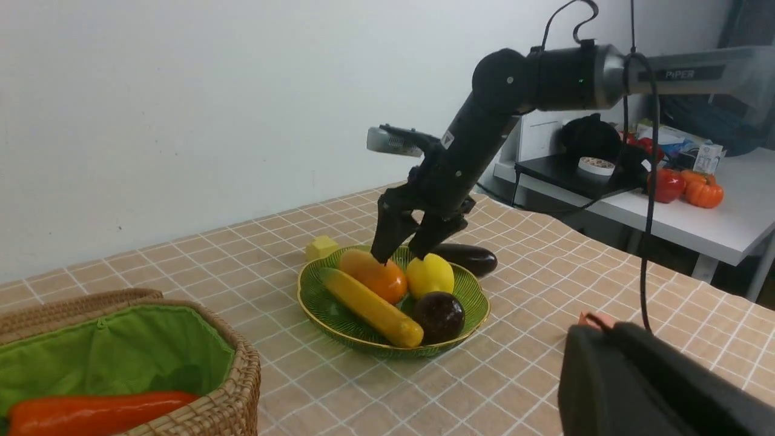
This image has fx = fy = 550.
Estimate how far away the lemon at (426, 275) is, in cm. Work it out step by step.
Actual size ≈ 6.2 cm
Edges: (406, 280), (452, 270)
Size in the image = sqrt((452 - 406)^2 + (280 - 270)^2) = 47 px
Depth = focal length * actual size / size in the image = 550 * 6.2 / 47 = 72.6 cm
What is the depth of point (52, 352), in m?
0.445
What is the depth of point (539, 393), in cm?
62.1
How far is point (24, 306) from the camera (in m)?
0.667
